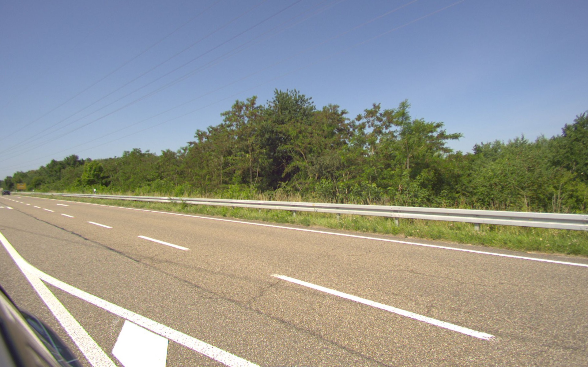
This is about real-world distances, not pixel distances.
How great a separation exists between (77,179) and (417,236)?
77211 mm

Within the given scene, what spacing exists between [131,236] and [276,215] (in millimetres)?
4893

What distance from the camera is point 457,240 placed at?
7.16 meters

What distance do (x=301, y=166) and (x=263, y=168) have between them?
15.4 ft

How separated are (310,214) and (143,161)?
41607 millimetres

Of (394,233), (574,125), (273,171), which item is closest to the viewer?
(394,233)

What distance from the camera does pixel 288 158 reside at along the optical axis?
32747mm

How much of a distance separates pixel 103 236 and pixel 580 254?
11.6 m

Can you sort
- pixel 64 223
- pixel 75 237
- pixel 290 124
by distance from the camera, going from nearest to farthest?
pixel 75 237 → pixel 64 223 → pixel 290 124

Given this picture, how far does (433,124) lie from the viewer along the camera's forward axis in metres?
17.0

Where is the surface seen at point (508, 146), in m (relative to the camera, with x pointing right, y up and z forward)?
(33.61, 5.37, 46.94)

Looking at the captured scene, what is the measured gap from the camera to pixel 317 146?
1158 inches

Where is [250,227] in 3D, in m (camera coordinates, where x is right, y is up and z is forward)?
(-1.36, -1.51, 10.54)

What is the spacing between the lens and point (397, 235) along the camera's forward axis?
27.0ft

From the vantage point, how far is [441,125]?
17532 millimetres

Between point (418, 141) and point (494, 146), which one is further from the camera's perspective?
point (494, 146)

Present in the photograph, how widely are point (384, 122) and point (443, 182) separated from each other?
5.78 metres

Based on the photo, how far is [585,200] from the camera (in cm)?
1740

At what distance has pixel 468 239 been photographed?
7.08 meters

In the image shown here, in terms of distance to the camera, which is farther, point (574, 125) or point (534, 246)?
point (574, 125)

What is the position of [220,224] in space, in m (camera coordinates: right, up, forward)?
(-2.65, -1.57, 11.68)

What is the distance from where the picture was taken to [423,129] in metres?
15.1
